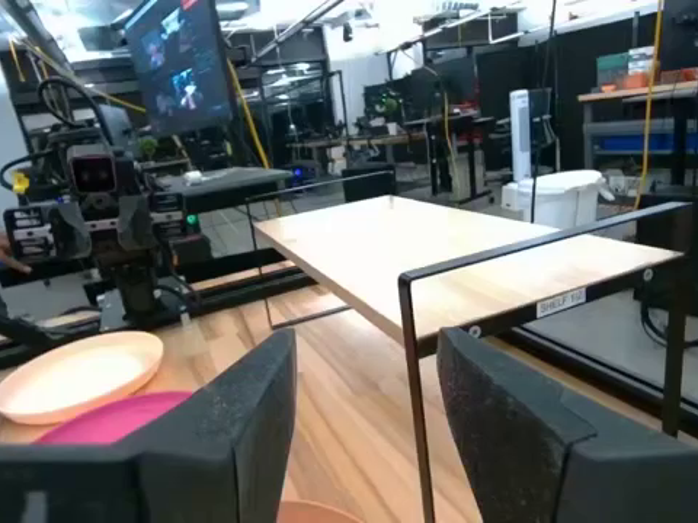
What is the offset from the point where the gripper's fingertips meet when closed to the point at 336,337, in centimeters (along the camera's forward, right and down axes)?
(49.0, -2.2, 7.7)

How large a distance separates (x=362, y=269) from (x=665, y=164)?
3111 mm

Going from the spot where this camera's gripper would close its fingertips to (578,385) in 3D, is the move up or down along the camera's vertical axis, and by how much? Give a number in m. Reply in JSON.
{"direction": "down", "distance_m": 0.094}

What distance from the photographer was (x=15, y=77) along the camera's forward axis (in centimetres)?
384.3

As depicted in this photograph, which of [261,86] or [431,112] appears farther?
[261,86]

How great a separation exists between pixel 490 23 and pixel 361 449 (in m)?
4.701

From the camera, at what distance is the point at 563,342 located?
47.6 centimetres

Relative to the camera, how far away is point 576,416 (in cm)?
6.7

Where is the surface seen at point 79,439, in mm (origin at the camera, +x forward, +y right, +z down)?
(444, -263, 173)

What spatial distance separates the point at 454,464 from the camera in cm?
36.1

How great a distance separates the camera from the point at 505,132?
12.307ft

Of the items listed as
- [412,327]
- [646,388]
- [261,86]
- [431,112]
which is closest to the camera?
[412,327]

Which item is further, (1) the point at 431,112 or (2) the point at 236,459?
(1) the point at 431,112

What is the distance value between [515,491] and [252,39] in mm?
4618

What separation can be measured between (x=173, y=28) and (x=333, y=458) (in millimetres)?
1098

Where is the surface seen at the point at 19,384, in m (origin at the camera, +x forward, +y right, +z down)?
(0.554, -0.402, 0.150)

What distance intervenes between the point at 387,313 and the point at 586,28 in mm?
3936

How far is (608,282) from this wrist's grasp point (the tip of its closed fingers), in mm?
231

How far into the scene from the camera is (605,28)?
333.8cm

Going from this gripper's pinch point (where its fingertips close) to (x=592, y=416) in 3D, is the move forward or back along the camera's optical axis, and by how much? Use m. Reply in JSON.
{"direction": "back", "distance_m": 0.043}

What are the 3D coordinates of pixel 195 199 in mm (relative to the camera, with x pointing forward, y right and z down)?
(1120, -369, -148)

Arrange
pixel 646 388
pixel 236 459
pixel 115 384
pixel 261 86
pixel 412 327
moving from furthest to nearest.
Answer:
pixel 261 86
pixel 115 384
pixel 646 388
pixel 412 327
pixel 236 459

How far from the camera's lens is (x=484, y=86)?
3.571 meters

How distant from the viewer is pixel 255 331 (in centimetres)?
64.5

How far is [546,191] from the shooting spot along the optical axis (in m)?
2.210

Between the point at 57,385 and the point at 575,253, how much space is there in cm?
58.0

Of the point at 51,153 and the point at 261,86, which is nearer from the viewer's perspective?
the point at 51,153
